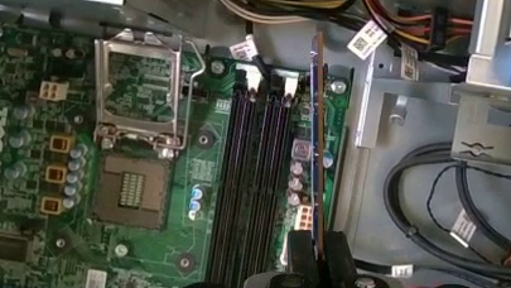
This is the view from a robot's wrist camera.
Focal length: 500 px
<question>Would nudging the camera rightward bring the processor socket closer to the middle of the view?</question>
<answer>no</answer>
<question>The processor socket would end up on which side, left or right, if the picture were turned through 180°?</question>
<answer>right</answer>
